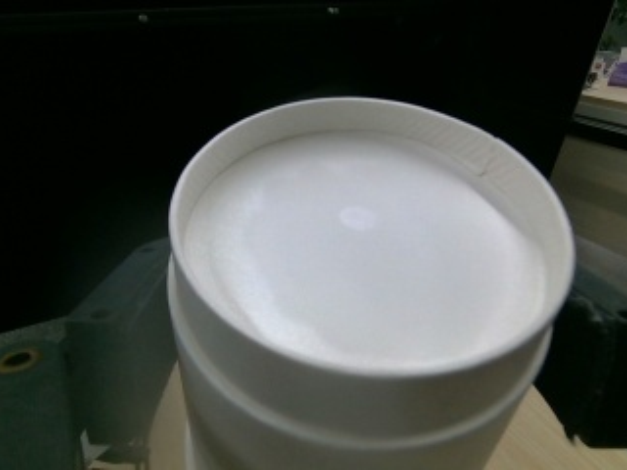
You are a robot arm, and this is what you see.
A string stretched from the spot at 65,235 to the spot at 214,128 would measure 20.7 inches.
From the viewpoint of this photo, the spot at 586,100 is 56.6 inches away.
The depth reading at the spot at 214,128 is 45.4 inches.
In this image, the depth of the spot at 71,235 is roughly 46.9 inches.
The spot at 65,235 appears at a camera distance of 46.7 inches.
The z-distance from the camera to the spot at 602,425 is 3.0 inches.
